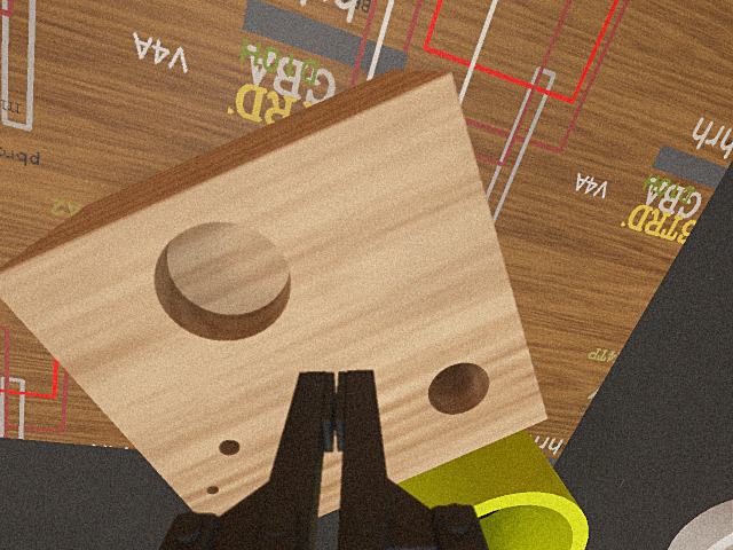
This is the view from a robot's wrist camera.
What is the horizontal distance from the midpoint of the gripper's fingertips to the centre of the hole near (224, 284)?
3 cm
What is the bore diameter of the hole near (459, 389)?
2 cm
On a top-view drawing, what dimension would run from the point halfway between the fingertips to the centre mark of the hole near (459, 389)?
5 cm
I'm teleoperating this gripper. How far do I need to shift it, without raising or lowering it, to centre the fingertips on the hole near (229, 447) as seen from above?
5 cm
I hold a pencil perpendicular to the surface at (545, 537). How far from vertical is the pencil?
90 deg
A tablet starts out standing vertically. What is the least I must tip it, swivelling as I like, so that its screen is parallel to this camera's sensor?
64 deg
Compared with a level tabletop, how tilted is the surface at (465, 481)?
90 deg
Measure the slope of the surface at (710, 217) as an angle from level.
0 deg
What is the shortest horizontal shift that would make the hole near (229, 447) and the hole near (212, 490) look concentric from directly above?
2 cm
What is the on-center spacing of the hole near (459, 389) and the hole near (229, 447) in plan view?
8 cm
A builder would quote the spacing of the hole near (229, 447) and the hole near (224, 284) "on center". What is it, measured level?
6 cm
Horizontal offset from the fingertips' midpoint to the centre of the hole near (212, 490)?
7 cm
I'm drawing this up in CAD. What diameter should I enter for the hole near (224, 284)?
4 cm
